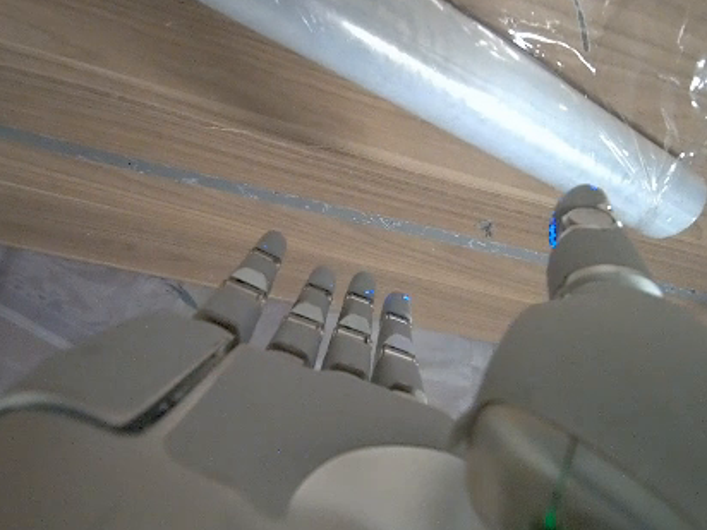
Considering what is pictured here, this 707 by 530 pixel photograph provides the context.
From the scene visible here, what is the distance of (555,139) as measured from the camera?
20.0 centimetres

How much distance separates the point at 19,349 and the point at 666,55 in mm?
674

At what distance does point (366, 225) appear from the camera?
0.362 metres

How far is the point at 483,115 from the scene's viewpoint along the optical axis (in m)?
0.188

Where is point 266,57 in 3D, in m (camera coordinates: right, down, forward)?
(-0.049, -0.109, 0.227)

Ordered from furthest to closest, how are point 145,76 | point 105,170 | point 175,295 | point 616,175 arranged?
point 175,295 > point 105,170 > point 145,76 > point 616,175

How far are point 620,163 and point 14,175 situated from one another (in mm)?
491

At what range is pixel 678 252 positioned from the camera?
0.332 meters

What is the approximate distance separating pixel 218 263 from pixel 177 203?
0.119 metres

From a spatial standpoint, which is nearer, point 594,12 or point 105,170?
point 594,12

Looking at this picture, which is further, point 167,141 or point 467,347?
point 467,347

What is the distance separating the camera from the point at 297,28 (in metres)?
0.163

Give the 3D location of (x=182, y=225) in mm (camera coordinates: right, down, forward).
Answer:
(-178, -37, 410)

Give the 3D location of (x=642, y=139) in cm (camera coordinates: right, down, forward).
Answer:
(17.1, -6.8, 22.2)

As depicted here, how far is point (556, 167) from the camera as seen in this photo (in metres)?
0.210

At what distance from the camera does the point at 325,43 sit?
0.167 m

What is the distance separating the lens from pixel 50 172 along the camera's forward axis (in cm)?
35.9

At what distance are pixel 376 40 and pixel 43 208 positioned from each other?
1.372 ft

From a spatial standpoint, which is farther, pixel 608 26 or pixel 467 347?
pixel 467 347

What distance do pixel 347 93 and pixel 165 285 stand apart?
0.417 meters

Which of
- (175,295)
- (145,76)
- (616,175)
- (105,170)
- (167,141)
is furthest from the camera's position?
(175,295)

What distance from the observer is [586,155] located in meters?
0.207

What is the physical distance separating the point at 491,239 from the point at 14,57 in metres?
0.367
